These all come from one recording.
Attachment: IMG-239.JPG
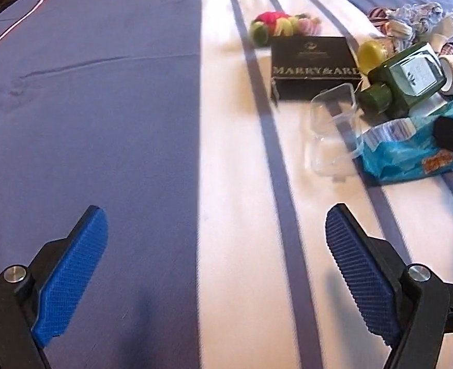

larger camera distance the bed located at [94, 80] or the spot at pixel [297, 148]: the bed located at [94, 80]
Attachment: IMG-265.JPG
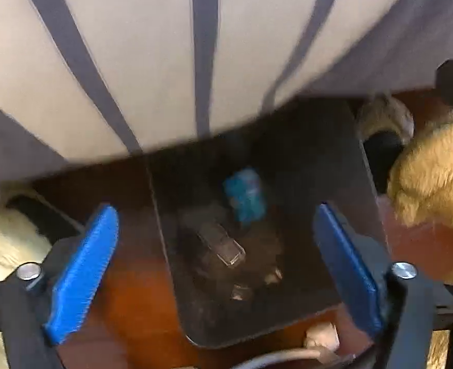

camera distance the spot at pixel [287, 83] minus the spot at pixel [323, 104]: -108mm
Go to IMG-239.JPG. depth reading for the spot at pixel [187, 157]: 205mm
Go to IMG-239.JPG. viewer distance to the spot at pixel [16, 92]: 289mm
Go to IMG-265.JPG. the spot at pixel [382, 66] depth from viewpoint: 217mm
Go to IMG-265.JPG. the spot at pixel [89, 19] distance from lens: 91mm
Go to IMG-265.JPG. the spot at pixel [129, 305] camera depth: 457mm
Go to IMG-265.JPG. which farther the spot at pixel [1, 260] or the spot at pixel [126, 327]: the spot at pixel [126, 327]
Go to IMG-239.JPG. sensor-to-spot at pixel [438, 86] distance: 196mm
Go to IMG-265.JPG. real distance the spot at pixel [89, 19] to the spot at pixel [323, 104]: 273mm
